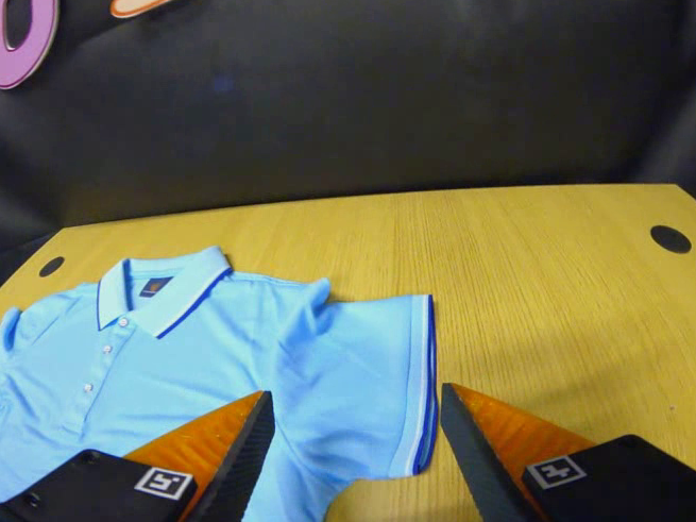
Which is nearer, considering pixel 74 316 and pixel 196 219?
pixel 74 316

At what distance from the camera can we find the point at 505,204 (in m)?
0.382

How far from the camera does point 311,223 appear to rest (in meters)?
0.405

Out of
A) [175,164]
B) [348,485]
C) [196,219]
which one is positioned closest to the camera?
[348,485]

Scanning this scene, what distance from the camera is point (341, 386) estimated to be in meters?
0.217

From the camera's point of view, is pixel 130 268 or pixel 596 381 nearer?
pixel 596 381

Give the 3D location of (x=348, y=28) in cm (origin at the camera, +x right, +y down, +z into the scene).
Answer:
(-0.2, -28.3, 28.5)

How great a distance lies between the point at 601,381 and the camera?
174 millimetres

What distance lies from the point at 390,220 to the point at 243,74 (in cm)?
26.3

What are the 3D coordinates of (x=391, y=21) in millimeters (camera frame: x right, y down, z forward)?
(45, -291, 278)

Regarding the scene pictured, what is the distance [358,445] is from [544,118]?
439mm

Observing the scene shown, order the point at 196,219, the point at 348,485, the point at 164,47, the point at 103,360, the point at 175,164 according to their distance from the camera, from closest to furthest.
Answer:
the point at 348,485 < the point at 103,360 < the point at 164,47 < the point at 175,164 < the point at 196,219

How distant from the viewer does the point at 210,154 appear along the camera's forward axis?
1.326ft

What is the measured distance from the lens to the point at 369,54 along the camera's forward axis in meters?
0.308

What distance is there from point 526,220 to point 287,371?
30.9 centimetres

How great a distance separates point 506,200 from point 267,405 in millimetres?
383

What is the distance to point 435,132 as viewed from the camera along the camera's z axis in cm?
37.3

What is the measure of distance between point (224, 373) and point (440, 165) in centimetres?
36.1

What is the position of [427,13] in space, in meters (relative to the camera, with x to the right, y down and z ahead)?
(0.085, -0.302, 0.266)

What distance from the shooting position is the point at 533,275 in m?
0.275

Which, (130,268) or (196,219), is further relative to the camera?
(196,219)

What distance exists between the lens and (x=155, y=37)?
27.5 centimetres
